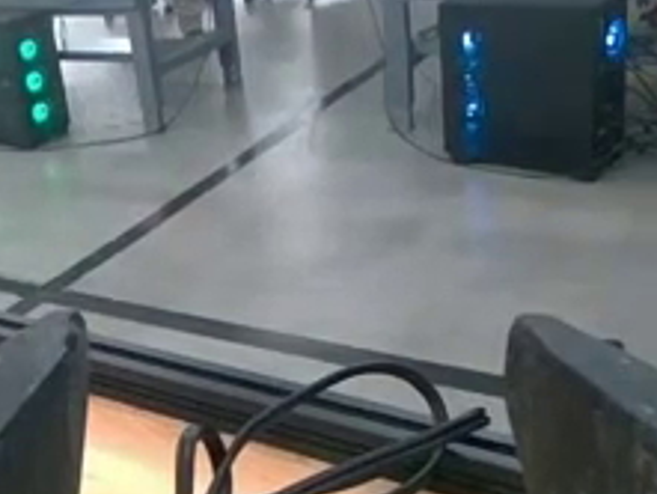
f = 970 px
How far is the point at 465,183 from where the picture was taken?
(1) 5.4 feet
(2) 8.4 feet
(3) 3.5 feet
2
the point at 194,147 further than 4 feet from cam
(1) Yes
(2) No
1
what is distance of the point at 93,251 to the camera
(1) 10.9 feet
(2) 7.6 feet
2
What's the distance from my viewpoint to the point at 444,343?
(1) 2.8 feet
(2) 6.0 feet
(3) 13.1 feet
2
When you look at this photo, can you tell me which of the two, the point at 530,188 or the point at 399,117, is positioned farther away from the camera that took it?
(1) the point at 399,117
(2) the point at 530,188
1
